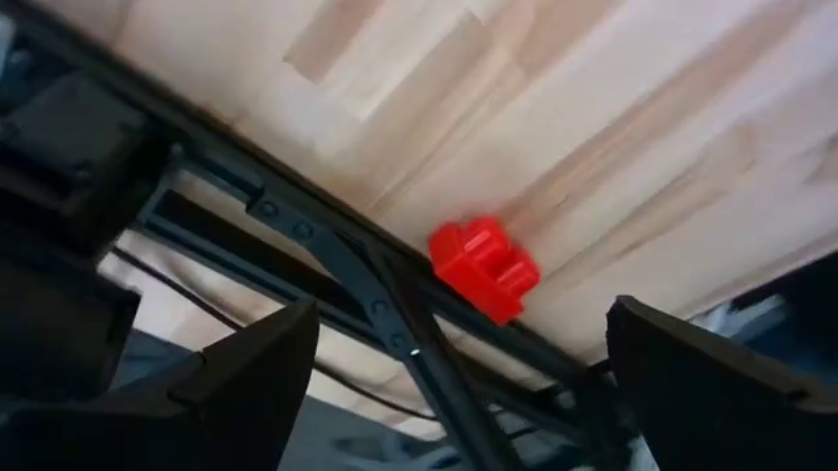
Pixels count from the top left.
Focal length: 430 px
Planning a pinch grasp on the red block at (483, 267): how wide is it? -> 4.3 cm
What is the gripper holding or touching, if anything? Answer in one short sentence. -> The gripper isn't holding anything.
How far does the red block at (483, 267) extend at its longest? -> 6.5 cm
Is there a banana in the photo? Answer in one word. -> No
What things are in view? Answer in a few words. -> Red block, wooden surface, black metal bars, black cable, gripper fingers
